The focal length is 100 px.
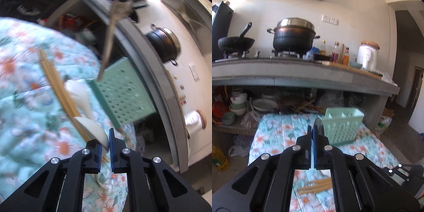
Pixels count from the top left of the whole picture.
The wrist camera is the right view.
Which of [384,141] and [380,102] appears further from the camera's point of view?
[384,141]

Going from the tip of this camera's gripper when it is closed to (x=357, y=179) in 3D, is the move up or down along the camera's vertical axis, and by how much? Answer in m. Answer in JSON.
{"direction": "down", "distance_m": 0.019}

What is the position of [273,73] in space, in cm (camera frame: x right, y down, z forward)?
(-18.0, -13.4, 36.5)

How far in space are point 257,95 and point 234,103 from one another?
0.322 m

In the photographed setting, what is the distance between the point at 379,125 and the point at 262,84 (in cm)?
112.2

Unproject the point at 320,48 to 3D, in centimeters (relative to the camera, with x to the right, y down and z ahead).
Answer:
(2.7, -57.4, 87.7)

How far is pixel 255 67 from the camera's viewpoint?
1.081 feet

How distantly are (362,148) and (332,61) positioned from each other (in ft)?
2.478

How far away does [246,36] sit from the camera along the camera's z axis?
609 millimetres

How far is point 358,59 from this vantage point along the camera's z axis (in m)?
0.918

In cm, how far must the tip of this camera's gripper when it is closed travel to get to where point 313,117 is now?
42.0

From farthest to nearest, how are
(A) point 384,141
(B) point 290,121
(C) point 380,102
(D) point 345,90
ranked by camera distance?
(A) point 384,141 → (C) point 380,102 → (D) point 345,90 → (B) point 290,121

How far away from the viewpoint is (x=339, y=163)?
0.062m

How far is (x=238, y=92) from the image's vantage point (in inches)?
27.86

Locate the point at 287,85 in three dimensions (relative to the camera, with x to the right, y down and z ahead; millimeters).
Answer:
(-148, -97, 458)

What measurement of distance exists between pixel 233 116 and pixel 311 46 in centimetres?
72.4

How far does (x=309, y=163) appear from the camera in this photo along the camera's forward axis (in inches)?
2.67

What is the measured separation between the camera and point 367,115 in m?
0.835

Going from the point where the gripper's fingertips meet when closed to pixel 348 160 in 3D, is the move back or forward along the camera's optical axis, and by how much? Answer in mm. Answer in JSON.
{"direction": "back", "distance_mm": 61}

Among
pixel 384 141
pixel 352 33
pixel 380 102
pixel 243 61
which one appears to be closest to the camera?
pixel 243 61

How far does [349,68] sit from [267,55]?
2.485 ft

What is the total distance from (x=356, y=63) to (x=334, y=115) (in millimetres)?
589

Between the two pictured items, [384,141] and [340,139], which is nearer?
[340,139]

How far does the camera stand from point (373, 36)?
978 millimetres

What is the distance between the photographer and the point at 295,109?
27.79 inches

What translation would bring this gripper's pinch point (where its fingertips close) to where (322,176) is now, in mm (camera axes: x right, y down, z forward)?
(26, 183, 117)
